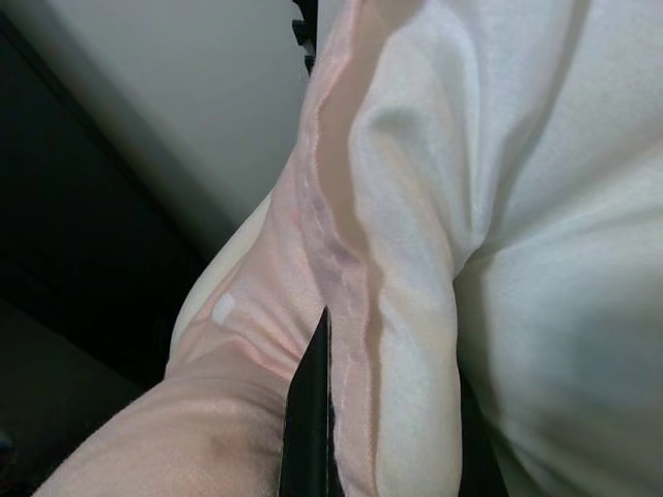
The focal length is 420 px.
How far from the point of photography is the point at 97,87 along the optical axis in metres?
0.817

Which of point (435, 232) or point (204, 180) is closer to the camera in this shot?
point (435, 232)

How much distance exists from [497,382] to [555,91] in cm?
5.1

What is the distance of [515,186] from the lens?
0.071m

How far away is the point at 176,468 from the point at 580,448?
0.240ft

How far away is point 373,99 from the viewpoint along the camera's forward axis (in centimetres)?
7.2

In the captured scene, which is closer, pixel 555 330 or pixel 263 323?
pixel 555 330

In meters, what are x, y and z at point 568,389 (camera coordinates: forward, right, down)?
(0.072, 0.041, 0.025)

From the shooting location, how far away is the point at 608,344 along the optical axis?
69 mm

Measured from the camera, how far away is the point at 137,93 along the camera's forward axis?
824 mm

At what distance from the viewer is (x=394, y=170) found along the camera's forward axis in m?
0.069

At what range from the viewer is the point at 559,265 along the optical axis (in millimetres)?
71

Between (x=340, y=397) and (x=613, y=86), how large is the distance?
6.3 cm

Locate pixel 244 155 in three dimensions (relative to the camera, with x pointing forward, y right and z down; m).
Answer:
(0.905, -0.187, -0.189)

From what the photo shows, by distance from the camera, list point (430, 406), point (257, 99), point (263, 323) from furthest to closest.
point (257, 99), point (263, 323), point (430, 406)

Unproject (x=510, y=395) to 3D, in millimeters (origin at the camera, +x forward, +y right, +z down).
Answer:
(77, 33, 28)

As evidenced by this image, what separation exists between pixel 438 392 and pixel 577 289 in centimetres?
3.0

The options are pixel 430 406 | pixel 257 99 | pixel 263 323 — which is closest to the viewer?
pixel 430 406

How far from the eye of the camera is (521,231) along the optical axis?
0.074 metres

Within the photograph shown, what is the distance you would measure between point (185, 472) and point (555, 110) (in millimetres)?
90

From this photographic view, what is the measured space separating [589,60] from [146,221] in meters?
0.930

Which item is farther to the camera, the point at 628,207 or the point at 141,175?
the point at 141,175

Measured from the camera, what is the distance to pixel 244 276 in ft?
0.493
